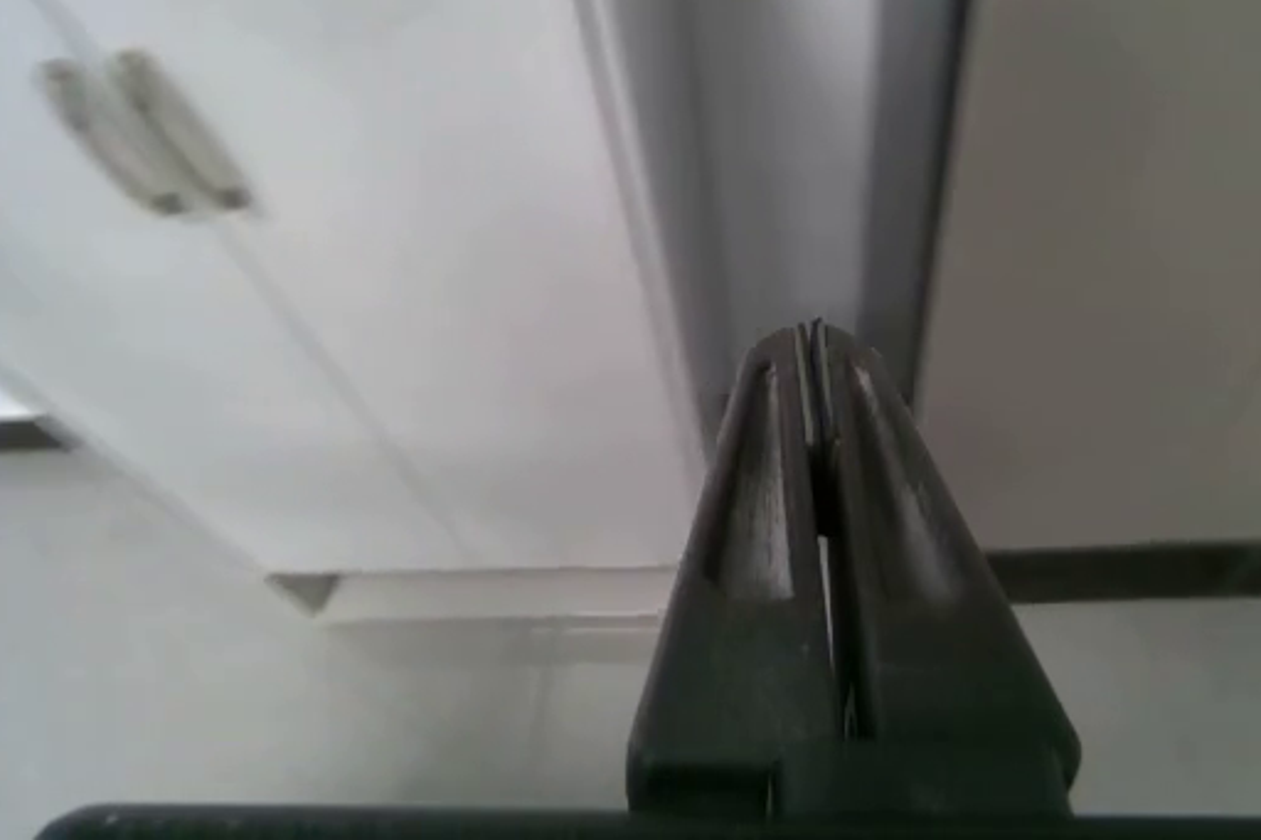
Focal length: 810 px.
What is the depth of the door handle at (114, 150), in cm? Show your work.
Physical size: about 11.4 cm
Endpoints: (45, 63), (164, 213)
Size in pixels = sqrt((164 - 45)^2 + (213 - 63)^2) = 191 px
Distance from the camera = focal length * physical size / size in pixels = 810 * 11.4 / 191 = 48.3 cm
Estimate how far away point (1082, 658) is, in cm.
98.2
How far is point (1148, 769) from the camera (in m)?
0.922
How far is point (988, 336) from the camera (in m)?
0.728
